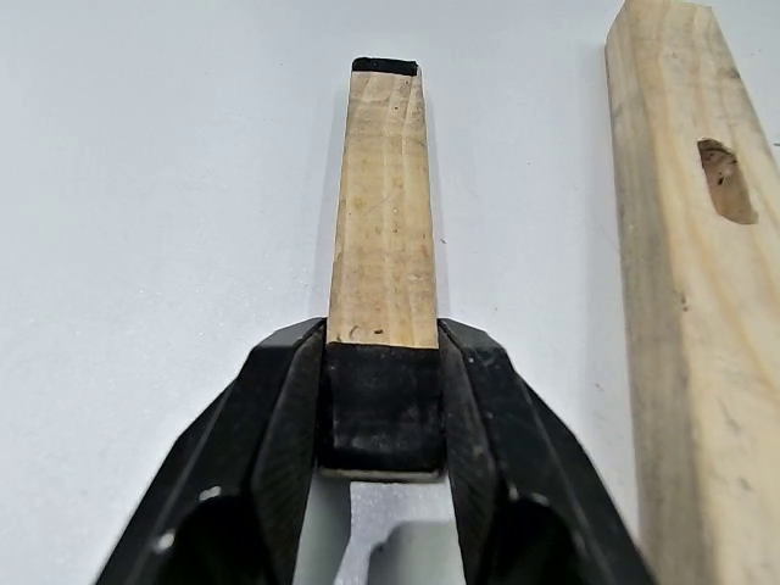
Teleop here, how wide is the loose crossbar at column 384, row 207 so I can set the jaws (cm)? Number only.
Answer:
2.8
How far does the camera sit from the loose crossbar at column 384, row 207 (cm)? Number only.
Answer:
11.2
